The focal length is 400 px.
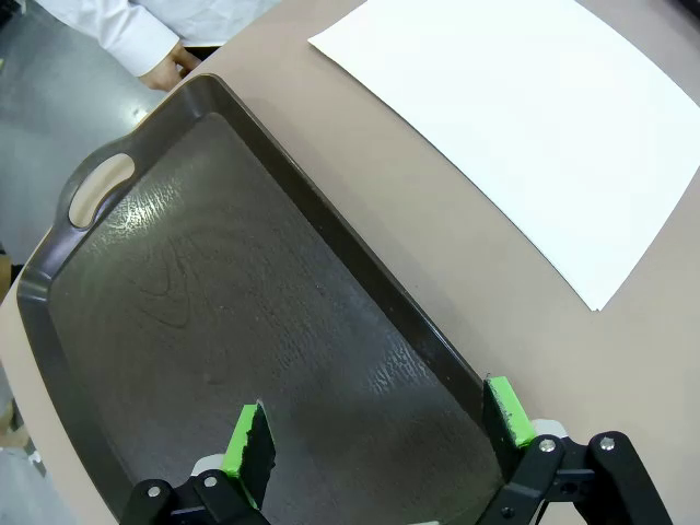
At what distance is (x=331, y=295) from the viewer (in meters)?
0.248

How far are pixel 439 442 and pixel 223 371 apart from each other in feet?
0.486

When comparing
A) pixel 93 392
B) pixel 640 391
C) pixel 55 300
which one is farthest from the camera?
pixel 55 300

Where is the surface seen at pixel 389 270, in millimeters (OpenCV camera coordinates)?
(27, 3, 247)

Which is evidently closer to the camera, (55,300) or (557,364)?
(557,364)

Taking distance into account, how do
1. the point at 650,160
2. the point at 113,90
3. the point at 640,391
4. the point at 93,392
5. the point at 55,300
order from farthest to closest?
the point at 113,90 > the point at 55,300 > the point at 93,392 > the point at 650,160 > the point at 640,391

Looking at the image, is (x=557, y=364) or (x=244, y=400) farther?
(x=244, y=400)

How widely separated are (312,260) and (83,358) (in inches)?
8.65

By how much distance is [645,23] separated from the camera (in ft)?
0.780

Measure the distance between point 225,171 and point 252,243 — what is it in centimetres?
6.2

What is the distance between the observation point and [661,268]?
0.696ft

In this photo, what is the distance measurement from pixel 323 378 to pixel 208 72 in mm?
247

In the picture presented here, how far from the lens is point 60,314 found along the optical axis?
0.291 m

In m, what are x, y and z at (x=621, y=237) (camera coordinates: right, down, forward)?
(0.184, -0.019, 0.221)

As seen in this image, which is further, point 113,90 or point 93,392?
point 113,90

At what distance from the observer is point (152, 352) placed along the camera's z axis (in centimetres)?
26.6

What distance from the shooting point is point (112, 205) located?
0.972ft

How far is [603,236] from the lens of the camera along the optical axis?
22.4 cm

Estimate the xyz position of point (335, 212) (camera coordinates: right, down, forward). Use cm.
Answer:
(-0.8, -3.3, 24.7)

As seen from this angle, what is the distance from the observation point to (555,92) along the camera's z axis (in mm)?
244

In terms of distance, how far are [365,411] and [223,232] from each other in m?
0.155

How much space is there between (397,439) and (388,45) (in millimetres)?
282

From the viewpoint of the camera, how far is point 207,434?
0.814 ft
